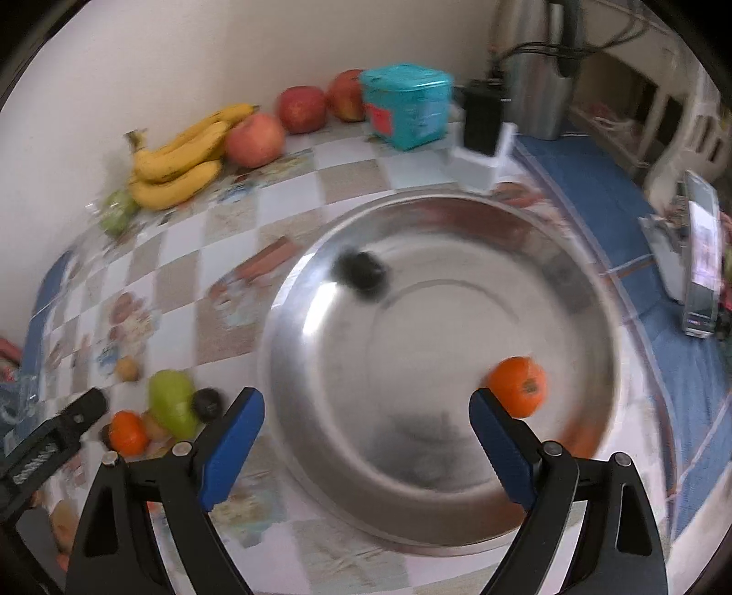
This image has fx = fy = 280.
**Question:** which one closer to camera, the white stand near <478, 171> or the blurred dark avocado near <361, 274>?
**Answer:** the blurred dark avocado

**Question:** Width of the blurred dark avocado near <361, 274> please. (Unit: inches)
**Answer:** Something like 1.1 inches.

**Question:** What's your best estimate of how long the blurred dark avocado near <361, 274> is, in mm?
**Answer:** Best guess, 44 millimetres.

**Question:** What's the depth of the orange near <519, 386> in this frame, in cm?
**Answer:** Somewhere near 13.1 centimetres.

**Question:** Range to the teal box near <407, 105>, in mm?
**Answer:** The teal box near <407, 105> sits about 218 millimetres away.

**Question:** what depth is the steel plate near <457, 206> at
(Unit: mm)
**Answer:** That's 193 millimetres.

